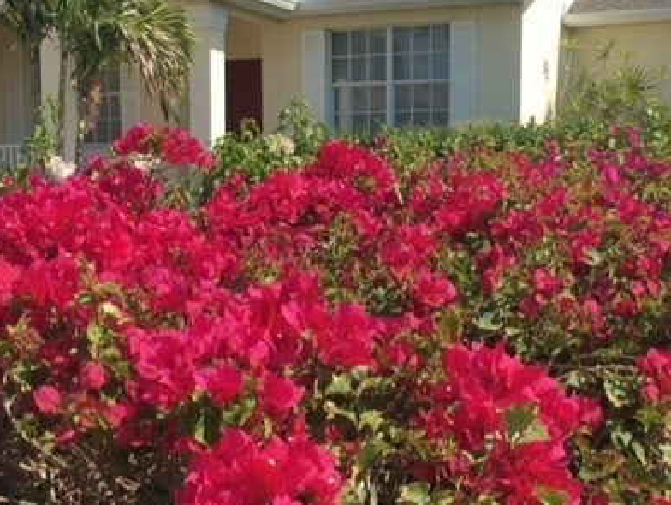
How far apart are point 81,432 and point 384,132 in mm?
7459

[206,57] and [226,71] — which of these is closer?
[206,57]

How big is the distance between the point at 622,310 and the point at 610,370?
19 cm

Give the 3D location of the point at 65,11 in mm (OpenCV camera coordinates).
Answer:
(-3010, -2696, 11389)

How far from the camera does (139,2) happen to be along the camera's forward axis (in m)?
11.7

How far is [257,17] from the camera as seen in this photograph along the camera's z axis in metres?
14.1

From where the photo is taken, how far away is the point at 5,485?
2.13m

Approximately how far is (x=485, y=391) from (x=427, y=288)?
0.79m

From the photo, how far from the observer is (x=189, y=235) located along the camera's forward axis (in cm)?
261

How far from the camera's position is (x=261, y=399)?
1.56 metres

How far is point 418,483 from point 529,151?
6073 mm

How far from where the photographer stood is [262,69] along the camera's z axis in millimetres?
14699

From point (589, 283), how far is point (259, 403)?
1.45 meters

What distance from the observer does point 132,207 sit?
3211 millimetres

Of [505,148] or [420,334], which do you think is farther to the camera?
[505,148]

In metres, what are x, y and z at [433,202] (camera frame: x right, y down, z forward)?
(0.32, -0.16, 3.34)

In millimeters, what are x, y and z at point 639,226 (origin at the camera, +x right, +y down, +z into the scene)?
(867, -73, 2908)

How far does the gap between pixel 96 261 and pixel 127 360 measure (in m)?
0.61

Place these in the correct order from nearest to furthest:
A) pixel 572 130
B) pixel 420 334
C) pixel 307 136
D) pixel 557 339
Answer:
1. pixel 420 334
2. pixel 557 339
3. pixel 307 136
4. pixel 572 130

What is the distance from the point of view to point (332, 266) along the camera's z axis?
2.84 metres

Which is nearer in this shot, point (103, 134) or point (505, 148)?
point (505, 148)

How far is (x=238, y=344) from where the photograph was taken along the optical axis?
5.51 feet

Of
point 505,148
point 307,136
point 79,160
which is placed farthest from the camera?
point 79,160
